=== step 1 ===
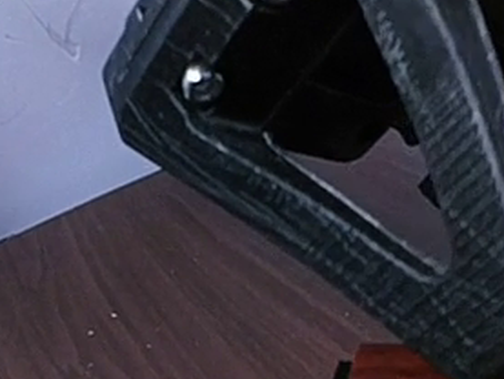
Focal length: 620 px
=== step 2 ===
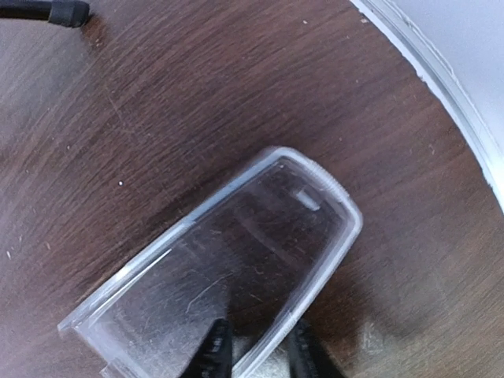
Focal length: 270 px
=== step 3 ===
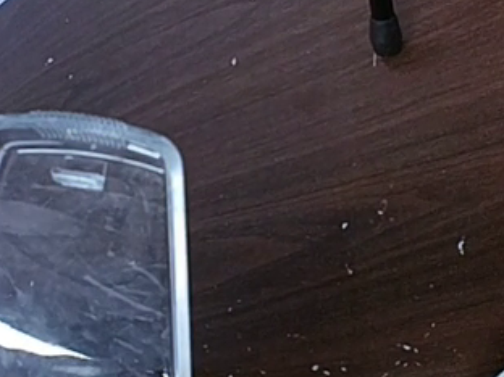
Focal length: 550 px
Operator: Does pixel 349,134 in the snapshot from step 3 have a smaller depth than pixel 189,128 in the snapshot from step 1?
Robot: No.
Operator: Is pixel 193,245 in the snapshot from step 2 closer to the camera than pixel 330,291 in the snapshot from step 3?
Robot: Yes.
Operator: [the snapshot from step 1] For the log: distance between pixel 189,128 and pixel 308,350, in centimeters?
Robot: Approx. 28.9 centimetres.
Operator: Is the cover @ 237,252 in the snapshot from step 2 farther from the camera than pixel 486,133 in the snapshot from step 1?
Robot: Yes.
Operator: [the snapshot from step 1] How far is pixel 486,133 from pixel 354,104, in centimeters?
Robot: Approx. 6.8 centimetres.
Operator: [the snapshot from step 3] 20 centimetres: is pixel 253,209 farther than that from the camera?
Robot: Yes.
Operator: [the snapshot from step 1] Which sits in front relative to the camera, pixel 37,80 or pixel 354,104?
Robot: Pixel 354,104.
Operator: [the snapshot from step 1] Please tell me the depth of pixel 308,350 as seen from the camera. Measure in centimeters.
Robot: Approx. 36.6 centimetres.
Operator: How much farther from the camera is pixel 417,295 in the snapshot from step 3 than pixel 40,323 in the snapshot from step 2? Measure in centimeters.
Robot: 14.6 centimetres.
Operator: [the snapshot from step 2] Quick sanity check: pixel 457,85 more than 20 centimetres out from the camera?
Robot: No.
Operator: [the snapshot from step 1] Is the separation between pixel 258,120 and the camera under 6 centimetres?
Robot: No.
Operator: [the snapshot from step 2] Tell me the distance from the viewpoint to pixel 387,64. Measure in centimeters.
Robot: Approx. 9.5 centimetres.
